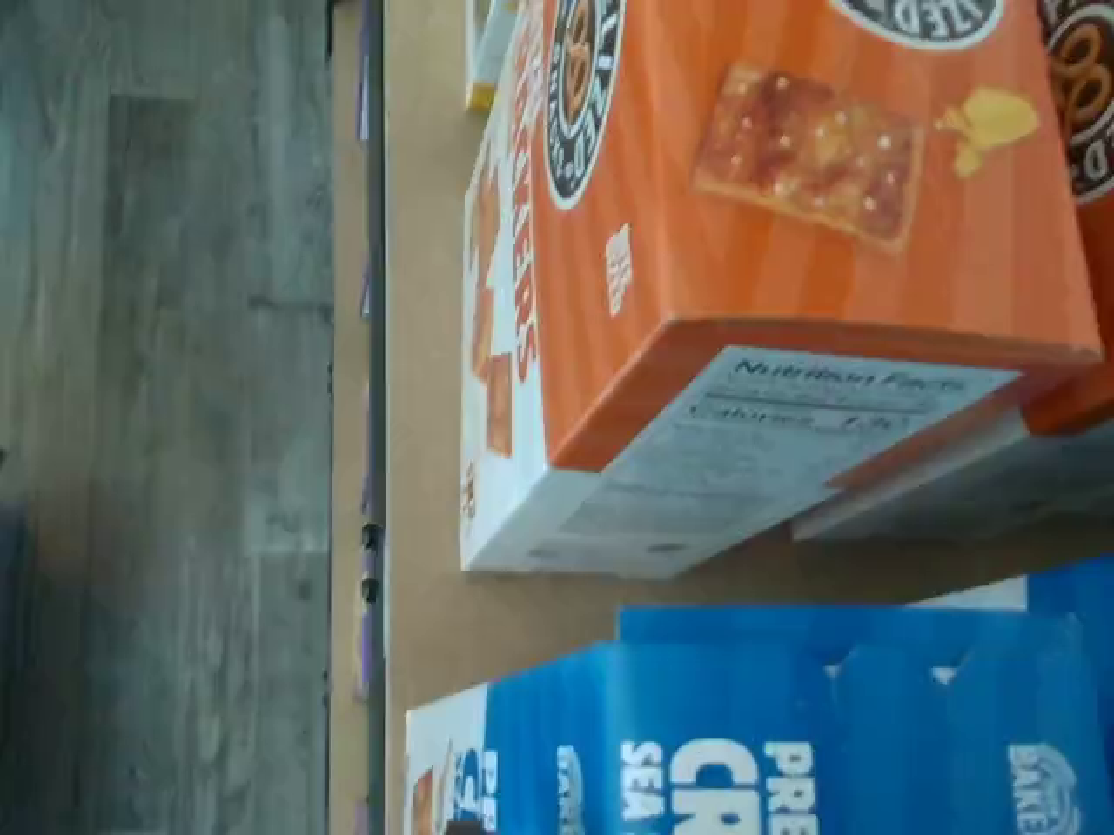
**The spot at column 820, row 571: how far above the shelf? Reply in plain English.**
It's 0.0 centimeters up.

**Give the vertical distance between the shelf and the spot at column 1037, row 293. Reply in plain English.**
It's 20.5 centimeters up.

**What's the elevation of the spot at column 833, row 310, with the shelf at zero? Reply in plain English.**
Its height is 20.9 centimeters.

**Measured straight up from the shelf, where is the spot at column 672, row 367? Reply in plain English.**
Its height is 19.0 centimeters.

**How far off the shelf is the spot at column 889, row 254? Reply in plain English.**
It's 20.8 centimeters up.

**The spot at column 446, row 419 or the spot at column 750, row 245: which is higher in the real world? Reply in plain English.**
It's the spot at column 750, row 245.

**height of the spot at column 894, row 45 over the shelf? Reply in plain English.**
Its height is 20.7 centimeters.

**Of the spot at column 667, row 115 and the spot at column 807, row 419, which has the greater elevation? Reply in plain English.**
The spot at column 667, row 115 is higher.

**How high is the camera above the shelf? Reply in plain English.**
The camera is at 33.5 centimeters.

